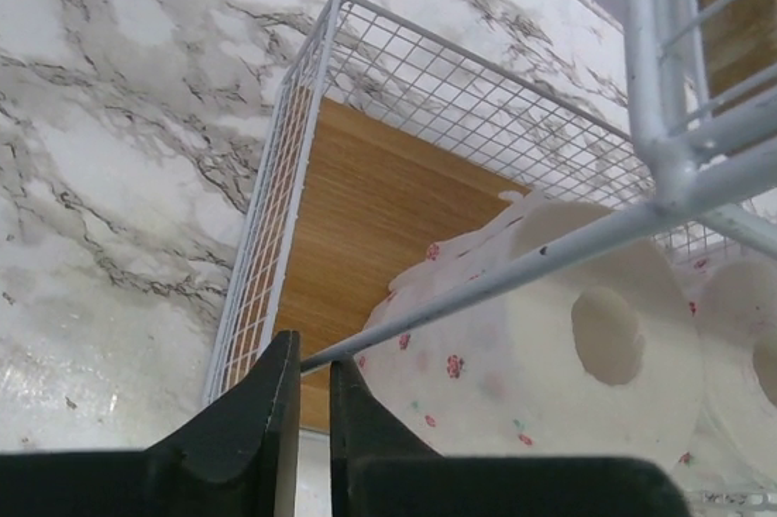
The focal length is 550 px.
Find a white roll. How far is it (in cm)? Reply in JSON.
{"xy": [739, 454], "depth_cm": 22.7}
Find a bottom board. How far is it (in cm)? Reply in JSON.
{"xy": [385, 193], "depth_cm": 32.8}
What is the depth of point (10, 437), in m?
0.23
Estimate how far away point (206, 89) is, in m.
0.31
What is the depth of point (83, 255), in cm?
25.9
